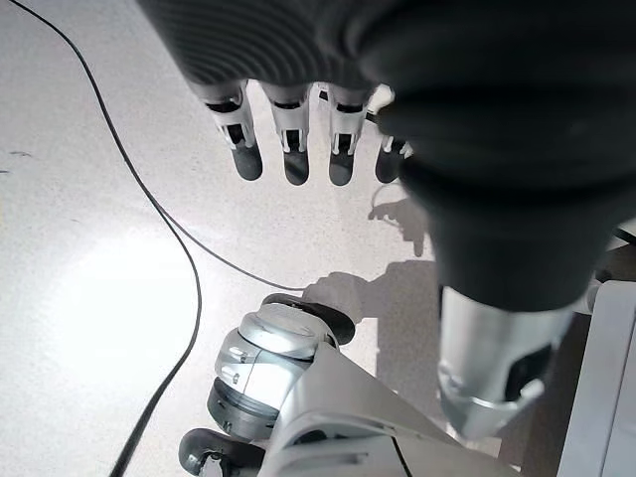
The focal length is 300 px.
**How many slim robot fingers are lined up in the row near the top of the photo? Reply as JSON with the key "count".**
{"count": 4}

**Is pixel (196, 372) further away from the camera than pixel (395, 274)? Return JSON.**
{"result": false}

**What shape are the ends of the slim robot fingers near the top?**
The ends of the fingers are rounded.

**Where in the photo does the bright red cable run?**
The cable running down the left side is black, not red.

